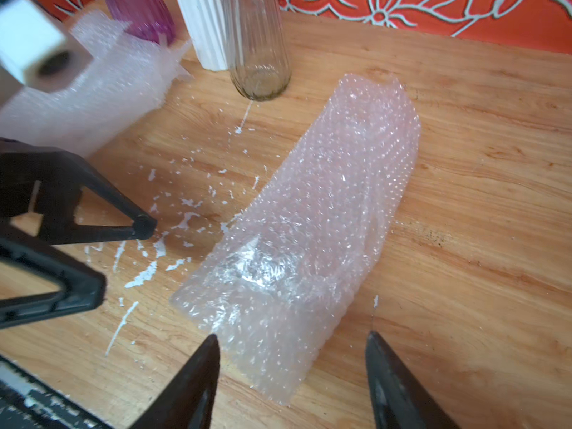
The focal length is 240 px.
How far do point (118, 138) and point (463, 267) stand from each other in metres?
0.513

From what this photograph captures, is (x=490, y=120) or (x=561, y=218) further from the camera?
(x=490, y=120)

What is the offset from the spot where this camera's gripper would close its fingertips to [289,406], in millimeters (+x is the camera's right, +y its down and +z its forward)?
(-1, 111, 122)

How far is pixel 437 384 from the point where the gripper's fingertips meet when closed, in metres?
0.203

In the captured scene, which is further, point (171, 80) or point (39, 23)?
point (171, 80)

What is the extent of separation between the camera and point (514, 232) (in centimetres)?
27.5

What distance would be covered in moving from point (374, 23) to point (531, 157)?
41.4 cm

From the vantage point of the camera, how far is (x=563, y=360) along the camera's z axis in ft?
0.711

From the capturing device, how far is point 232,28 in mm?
337

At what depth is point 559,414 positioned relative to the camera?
20.0cm

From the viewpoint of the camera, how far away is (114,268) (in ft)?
0.952

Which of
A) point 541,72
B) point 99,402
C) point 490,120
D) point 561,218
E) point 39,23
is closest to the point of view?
point 39,23

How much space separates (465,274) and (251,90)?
386 millimetres

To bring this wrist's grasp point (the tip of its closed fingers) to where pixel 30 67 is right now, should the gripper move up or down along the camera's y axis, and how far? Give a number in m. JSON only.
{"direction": "up", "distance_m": 0.123}

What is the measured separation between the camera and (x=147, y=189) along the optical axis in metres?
0.341

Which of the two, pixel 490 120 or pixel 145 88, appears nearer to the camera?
pixel 490 120

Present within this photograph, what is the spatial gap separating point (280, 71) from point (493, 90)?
0.362 m

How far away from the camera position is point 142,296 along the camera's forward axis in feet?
0.895

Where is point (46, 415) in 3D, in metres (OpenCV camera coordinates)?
(-0.218, 0.172, 0.232)

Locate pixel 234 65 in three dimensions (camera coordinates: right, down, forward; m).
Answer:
(-0.081, -0.218, 0.377)

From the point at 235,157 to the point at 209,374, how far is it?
306mm

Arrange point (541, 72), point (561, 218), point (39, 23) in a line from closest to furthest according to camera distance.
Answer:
point (39, 23)
point (561, 218)
point (541, 72)

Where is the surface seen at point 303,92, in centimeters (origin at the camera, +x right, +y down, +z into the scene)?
(3.1, -20.1, 41.9)

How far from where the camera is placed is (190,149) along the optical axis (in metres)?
0.370

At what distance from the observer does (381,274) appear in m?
0.265

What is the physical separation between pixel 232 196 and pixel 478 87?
1.465ft

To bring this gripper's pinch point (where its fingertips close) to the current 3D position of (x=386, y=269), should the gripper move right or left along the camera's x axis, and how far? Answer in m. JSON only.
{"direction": "right", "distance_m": 0.109}
